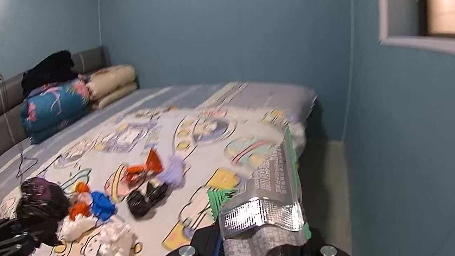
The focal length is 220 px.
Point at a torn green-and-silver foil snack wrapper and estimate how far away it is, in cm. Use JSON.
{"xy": [263, 227], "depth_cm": 8.4}
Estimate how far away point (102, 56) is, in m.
1.89
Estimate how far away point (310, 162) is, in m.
1.52
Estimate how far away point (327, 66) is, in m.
1.47
